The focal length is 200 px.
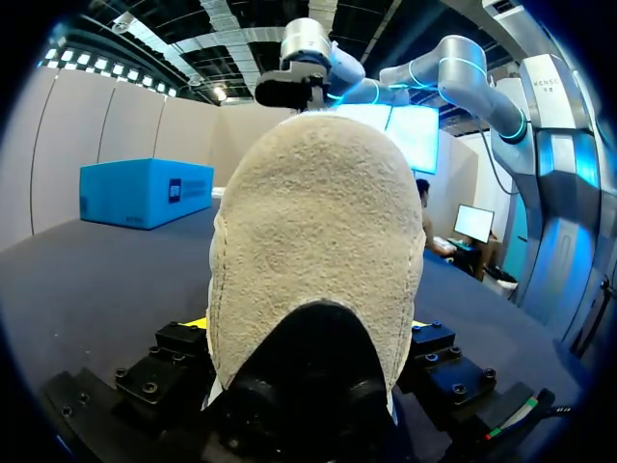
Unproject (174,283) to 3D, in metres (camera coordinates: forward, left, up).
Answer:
(0.176, 0.137, -0.049)

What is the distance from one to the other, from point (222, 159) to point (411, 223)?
2.722 metres

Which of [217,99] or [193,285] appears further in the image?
[217,99]

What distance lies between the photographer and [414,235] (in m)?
0.068

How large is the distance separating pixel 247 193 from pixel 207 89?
5784mm

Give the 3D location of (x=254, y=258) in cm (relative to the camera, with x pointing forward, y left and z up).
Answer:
(6.3, 1.7, -0.7)

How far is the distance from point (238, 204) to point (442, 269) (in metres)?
0.400

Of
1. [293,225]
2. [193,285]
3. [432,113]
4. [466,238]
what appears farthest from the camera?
[466,238]

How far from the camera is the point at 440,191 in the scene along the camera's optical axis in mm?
1997

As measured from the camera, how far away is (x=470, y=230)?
73.70 inches

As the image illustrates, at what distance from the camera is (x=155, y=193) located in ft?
1.036

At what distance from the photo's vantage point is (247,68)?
328.0 centimetres

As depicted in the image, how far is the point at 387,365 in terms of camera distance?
0.061 m

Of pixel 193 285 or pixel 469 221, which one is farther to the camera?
pixel 469 221

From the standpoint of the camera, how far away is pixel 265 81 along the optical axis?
22.9 centimetres

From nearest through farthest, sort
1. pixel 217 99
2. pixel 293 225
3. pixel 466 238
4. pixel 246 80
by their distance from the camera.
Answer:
pixel 293 225 → pixel 466 238 → pixel 246 80 → pixel 217 99

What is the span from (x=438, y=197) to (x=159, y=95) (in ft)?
11.367

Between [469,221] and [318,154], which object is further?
[469,221]

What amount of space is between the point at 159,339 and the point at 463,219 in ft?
9.267

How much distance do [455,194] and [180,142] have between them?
3482 mm

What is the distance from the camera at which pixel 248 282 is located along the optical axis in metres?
0.062

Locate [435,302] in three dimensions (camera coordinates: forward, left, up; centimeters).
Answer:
(20.7, -15.9, -8.2)

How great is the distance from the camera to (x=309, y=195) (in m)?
0.064
